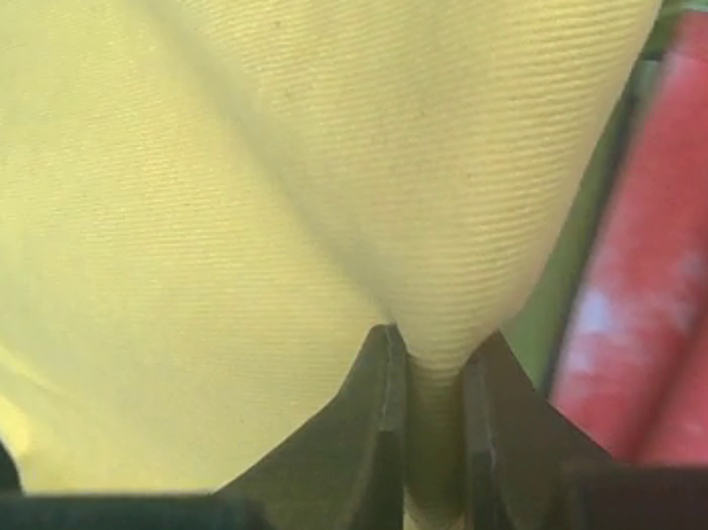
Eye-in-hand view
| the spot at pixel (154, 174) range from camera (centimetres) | 19.4 |
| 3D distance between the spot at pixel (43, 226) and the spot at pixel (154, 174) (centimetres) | 4.3 |
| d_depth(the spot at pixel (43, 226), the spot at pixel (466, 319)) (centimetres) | 9.2 |
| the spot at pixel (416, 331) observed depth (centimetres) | 13.3 |
